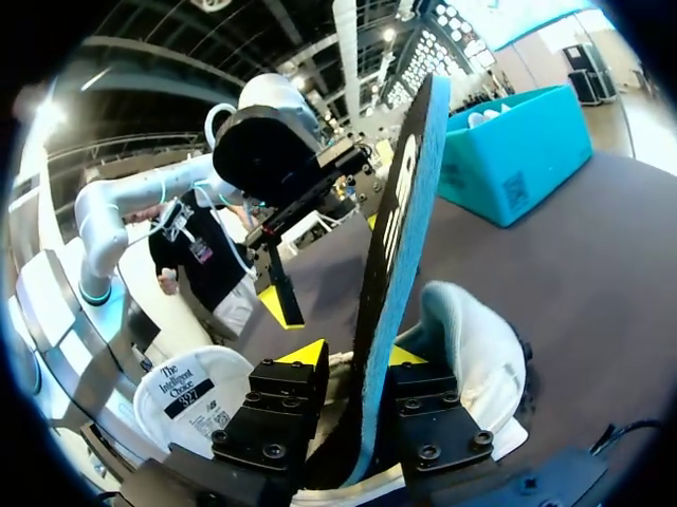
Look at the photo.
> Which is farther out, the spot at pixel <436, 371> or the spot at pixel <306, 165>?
The spot at pixel <306, 165>.
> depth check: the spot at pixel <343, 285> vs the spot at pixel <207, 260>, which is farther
The spot at pixel <207, 260>.
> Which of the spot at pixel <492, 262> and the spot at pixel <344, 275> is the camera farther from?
The spot at pixel <344, 275>.
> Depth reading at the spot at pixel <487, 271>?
Approximately 22.4 cm.
